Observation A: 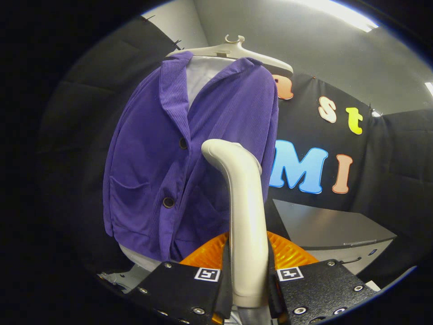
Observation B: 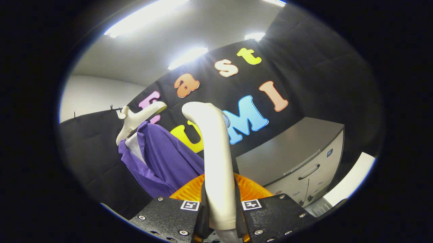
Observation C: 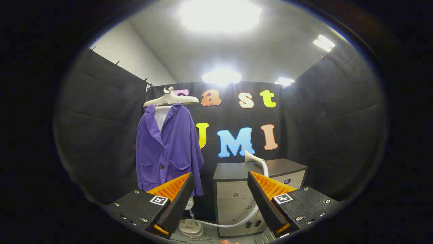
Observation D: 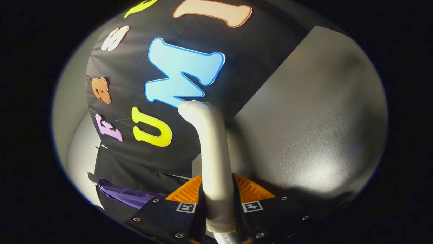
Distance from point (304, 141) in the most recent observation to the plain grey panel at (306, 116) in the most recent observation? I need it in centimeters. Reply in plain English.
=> I get 3.1cm.
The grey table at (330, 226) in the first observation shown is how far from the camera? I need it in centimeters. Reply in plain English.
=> About 31.1cm.
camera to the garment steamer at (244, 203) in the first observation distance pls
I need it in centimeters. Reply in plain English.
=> I'd say 11.6cm.
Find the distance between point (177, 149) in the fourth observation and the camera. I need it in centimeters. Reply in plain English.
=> The camera is 77.8cm from point (177, 149) in the fourth observation.
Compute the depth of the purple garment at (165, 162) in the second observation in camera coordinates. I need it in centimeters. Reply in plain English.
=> It's 35.9cm away.
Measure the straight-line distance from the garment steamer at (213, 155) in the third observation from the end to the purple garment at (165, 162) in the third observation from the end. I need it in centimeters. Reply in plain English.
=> That's roughly 33.4cm.
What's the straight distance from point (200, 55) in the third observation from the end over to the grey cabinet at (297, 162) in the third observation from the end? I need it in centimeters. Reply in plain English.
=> About 127.8cm apart.
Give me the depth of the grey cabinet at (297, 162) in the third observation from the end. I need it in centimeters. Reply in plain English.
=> About 31.9cm from the camera.
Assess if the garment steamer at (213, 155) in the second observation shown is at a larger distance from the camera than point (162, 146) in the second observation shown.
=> no
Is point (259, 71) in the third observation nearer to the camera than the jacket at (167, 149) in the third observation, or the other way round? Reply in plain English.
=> It's the jacket at (167, 149) in the third observation.
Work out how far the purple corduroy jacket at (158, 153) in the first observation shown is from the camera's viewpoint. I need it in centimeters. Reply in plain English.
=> That's 27.3cm.
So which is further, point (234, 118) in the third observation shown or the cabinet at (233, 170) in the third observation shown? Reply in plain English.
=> Point (234, 118) in the third observation shown is more distant.
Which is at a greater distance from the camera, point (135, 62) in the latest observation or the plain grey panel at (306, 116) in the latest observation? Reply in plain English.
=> That's point (135, 62) in the latest observation.
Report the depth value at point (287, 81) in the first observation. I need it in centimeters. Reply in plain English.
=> About 80.2cm from the camera.
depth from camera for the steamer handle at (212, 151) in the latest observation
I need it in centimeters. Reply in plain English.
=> I'd say 12.0cm.
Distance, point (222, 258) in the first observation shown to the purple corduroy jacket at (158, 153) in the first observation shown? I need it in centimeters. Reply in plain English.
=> Just about 24.3cm.
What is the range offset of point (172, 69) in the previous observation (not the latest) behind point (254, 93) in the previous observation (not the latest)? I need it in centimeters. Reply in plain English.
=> Estimated 160.1cm.
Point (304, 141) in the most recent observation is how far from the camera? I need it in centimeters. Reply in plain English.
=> That's 9.5cm.
